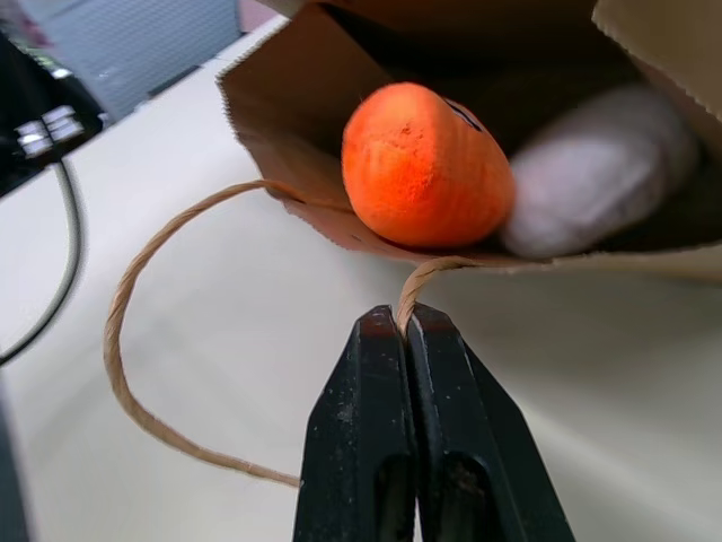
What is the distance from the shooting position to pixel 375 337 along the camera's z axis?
0.08 m

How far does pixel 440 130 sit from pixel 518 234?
57mm

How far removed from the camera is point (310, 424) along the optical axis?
63 mm

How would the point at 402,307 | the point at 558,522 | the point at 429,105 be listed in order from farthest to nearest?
the point at 429,105 → the point at 402,307 → the point at 558,522

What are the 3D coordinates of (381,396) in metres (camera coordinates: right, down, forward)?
(0.004, 0.018, 0.065)

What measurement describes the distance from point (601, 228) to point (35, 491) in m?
0.32

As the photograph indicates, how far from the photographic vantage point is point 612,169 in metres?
0.16

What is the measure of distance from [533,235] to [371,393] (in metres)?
0.13

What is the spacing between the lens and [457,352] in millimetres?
74

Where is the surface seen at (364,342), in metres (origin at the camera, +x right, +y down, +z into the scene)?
(0.002, 0.012, 0.075)

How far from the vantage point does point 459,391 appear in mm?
67

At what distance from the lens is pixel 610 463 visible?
0.16 m

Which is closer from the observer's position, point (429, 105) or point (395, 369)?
point (395, 369)

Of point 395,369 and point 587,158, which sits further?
point 587,158

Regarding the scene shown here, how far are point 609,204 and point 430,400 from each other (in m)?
0.13

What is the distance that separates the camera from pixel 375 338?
76 mm

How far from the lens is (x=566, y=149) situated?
166 millimetres

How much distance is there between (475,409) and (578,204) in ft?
0.41

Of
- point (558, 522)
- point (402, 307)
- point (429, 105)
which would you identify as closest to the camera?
point (558, 522)

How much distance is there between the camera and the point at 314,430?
6.2 centimetres

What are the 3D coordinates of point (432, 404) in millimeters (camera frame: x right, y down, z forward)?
(11, 20, 65)

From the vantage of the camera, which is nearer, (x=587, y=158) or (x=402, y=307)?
(x=402, y=307)

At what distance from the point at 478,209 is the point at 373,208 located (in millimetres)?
38
